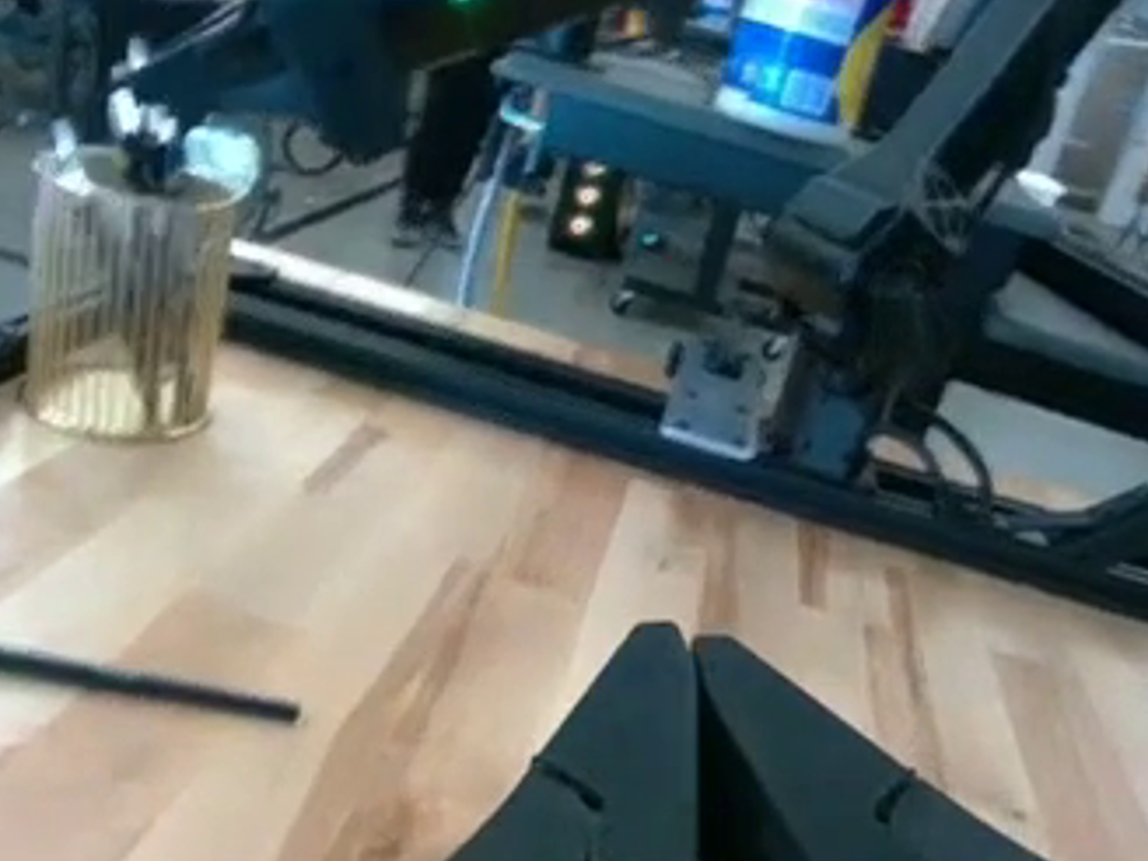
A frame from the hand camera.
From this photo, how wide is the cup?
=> That'd be about 7.8 centimeters.
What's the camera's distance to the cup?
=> That's 45.7 centimeters.
